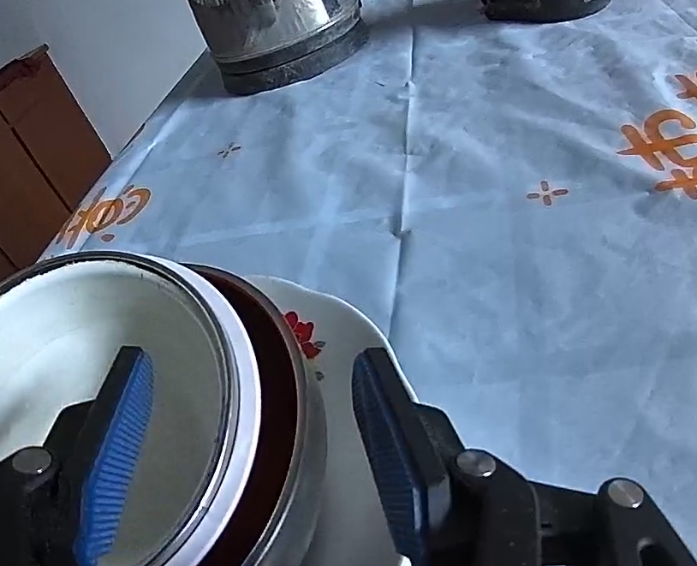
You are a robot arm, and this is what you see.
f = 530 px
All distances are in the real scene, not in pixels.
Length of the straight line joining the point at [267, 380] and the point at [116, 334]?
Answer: approximately 2.5 inches
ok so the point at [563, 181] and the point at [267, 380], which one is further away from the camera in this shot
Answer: the point at [563, 181]
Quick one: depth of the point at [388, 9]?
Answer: approximately 20.5 inches
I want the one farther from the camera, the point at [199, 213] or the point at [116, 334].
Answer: the point at [199, 213]
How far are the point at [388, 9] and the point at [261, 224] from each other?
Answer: approximately 13.9 inches
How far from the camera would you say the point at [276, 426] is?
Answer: approximately 4.2 inches
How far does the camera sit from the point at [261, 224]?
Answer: approximately 12.1 inches
